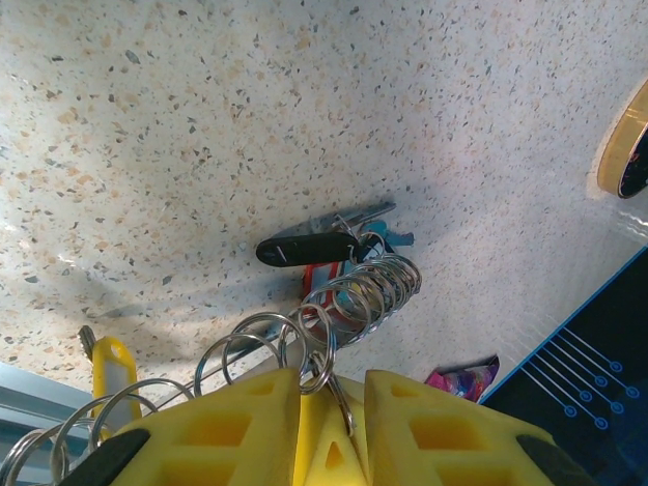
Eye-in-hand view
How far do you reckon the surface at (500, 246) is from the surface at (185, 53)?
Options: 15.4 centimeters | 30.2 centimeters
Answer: 30.2 centimeters
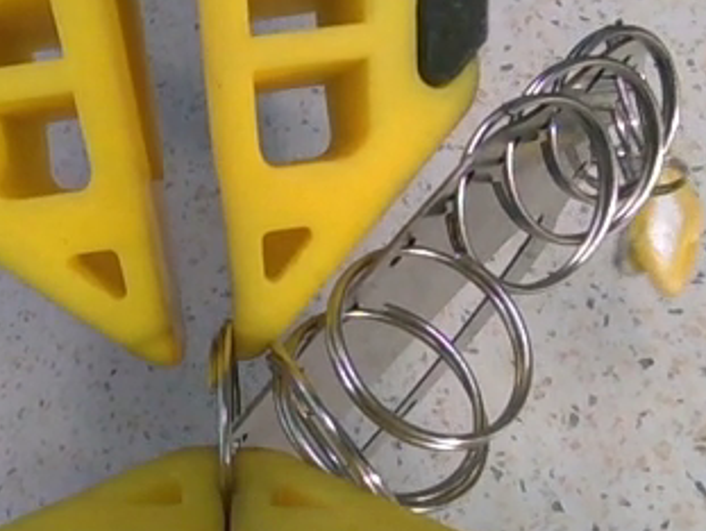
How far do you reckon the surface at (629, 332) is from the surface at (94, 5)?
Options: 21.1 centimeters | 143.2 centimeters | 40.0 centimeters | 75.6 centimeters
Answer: 21.1 centimeters
